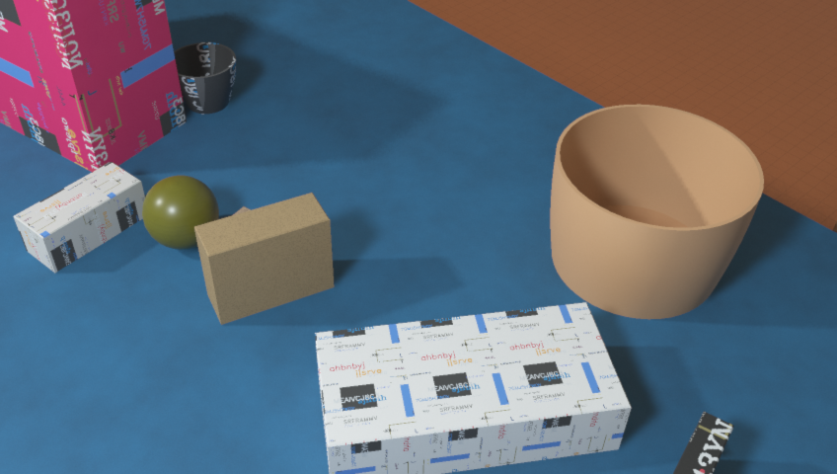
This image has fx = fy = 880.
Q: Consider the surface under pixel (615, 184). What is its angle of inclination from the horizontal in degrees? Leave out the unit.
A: 82
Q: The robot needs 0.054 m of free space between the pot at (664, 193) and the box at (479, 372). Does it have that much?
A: No
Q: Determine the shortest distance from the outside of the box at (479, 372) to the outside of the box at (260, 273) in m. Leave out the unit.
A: 0.073
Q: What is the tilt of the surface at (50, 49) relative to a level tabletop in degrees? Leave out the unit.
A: 90
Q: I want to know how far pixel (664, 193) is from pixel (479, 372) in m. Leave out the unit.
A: 0.266
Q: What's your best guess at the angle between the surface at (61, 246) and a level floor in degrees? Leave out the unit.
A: 90
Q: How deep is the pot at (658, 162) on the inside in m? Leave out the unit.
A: 0.092
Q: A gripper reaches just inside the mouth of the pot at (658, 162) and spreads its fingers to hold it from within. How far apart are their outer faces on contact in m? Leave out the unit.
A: 0.139
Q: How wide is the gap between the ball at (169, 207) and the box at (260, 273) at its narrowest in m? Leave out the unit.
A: 0.037
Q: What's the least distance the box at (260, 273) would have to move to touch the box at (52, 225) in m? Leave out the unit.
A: 0.104
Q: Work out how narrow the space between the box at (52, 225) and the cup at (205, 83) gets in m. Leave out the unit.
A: 0.117
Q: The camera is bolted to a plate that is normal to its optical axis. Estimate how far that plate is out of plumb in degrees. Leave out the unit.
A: 42
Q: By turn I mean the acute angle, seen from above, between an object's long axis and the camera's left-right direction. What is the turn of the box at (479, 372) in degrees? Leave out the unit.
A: 10
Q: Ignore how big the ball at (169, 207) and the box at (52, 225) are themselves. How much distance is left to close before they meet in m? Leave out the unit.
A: 0.017
